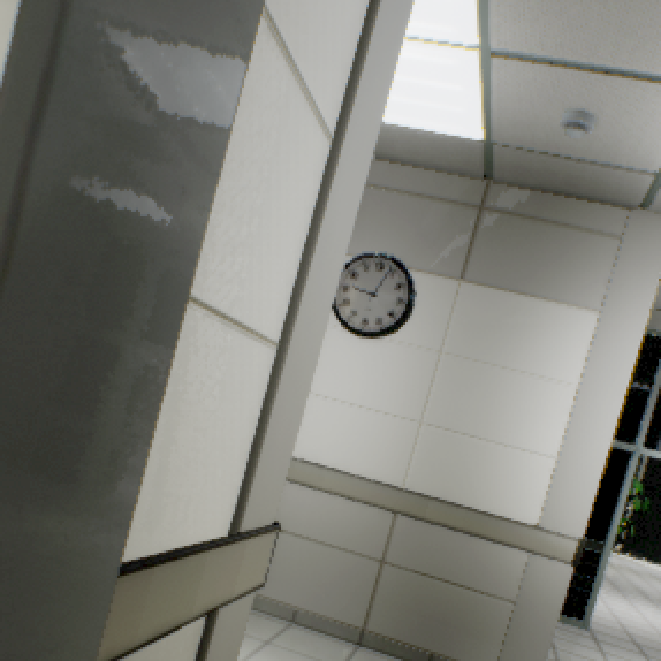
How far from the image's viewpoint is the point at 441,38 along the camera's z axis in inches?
146

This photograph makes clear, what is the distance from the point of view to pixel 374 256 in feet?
17.1

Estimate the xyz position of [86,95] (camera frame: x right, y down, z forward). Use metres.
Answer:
(-0.25, -0.23, 0.82)

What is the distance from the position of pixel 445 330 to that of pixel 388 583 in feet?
5.87

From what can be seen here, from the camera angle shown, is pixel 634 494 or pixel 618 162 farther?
pixel 634 494

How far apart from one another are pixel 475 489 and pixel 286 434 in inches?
127

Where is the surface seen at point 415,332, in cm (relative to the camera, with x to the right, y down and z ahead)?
(59, 6, 516)

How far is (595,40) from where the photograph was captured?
3362 mm

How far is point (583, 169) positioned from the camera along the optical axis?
15.1ft

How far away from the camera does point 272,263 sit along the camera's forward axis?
166cm

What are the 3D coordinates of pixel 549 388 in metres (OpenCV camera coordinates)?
(1.45, 0.42, 4.88)

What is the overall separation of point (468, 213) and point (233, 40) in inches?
168

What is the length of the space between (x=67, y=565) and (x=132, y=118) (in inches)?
22.0

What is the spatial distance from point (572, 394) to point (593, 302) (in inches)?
24.2

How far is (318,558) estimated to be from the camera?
197 inches

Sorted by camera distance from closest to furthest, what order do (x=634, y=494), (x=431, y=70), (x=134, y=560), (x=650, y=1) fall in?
1. (x=134, y=560)
2. (x=650, y=1)
3. (x=431, y=70)
4. (x=634, y=494)

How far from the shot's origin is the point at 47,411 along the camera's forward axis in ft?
2.77

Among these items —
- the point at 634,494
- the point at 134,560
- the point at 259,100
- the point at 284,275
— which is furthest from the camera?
the point at 634,494

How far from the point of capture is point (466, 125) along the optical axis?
450 centimetres

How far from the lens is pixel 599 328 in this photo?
4.86 meters

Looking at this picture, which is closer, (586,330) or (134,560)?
(134,560)

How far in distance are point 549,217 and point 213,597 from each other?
13.5 feet

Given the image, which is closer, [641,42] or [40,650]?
[40,650]
